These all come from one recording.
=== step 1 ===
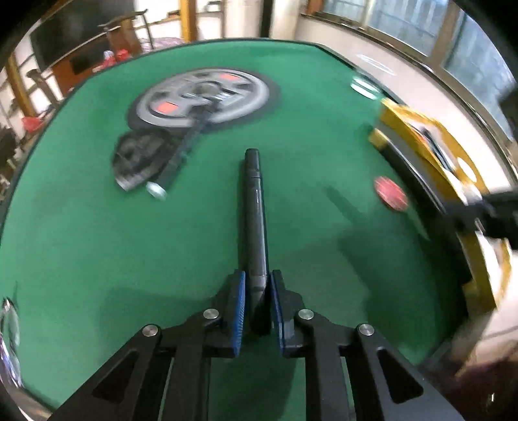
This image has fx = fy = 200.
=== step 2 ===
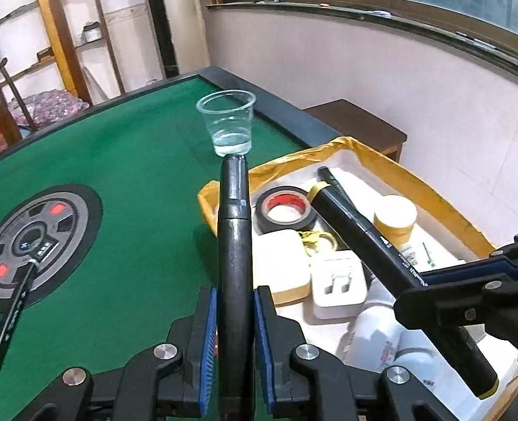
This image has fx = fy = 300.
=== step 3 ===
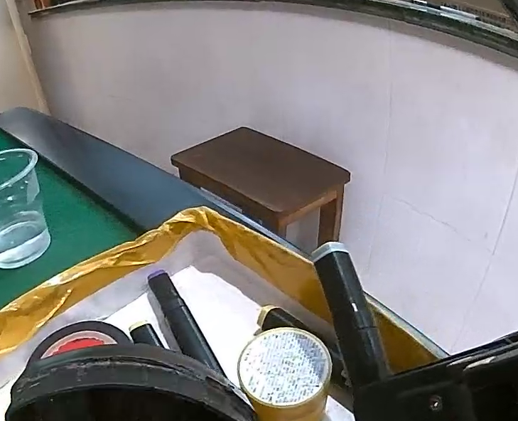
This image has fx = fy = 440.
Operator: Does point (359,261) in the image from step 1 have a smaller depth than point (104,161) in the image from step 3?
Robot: yes
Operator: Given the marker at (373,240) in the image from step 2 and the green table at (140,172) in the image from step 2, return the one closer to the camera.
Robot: the marker
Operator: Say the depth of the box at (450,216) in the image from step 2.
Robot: approx. 23.6 cm
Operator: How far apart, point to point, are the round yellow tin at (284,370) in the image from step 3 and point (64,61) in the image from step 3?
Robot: approx. 195.0 cm
